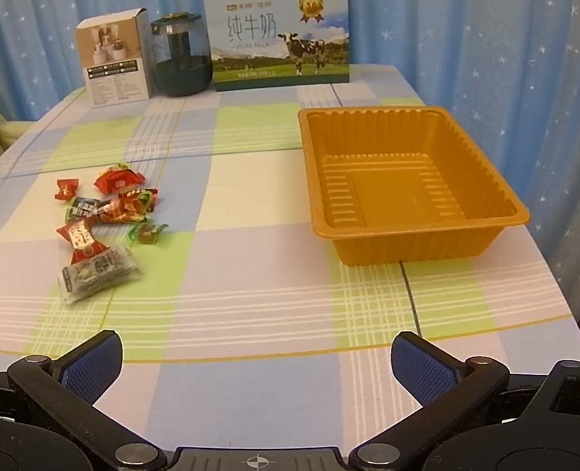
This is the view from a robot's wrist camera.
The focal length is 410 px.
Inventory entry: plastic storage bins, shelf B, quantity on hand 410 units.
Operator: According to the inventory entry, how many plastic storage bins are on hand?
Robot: 410 units
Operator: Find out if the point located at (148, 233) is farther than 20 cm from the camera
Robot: yes
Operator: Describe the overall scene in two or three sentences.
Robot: A table with a pastel checked cloth holds a cluster of small, shiny wrapped items on the left and an empty orange-yellow bin on the right. Boxes and a dark container stand at the back in front of a blue curtain. Two dark gripper fingers reach in from the bottom of the view.
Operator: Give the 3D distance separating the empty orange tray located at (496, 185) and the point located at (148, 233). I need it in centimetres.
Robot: roughly 38.3 cm
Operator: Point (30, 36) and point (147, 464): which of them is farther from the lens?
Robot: point (30, 36)
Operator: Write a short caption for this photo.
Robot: A robot gripper faces a checked tabletop with wrapped treats and an empty bin.
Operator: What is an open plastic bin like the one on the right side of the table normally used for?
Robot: It is normally used for holding, sorting or carrying small items.
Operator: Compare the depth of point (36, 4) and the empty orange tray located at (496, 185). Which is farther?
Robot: point (36, 4)
